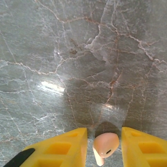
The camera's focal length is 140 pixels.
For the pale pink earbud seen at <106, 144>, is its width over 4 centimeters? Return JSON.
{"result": false}
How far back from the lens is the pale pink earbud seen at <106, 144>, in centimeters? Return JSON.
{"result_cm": 8.7}
